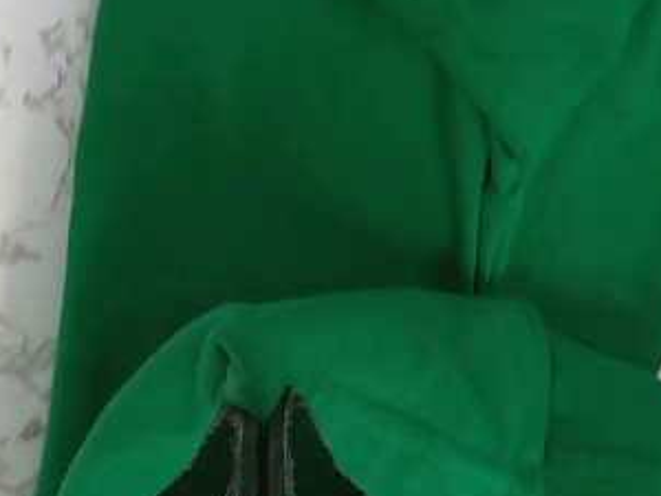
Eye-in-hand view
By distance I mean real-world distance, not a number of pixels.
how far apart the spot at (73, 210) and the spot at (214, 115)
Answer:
Approx. 1.6 inches.
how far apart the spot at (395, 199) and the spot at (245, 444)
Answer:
Approx. 4.6 inches.
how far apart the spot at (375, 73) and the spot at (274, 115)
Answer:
Approx. 1.0 inches.
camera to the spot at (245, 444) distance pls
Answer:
Approx. 4.5 inches.
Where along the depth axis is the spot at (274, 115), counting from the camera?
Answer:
Approx. 8.1 inches.
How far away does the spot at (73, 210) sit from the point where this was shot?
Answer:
Approx. 8.0 inches.
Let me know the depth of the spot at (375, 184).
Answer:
Approx. 8.6 inches.
